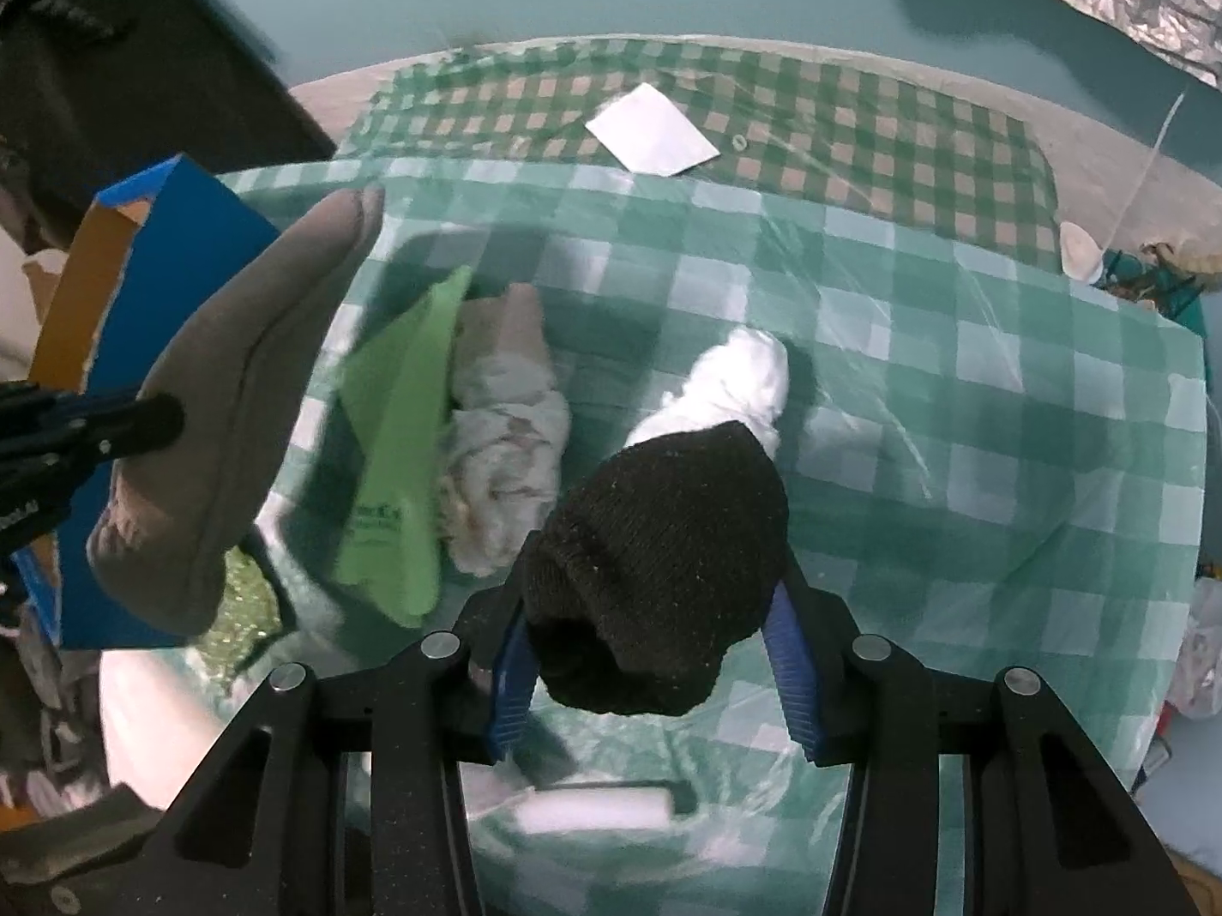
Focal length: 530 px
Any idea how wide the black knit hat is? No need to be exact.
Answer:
5 cm
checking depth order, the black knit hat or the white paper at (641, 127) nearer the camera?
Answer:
the black knit hat
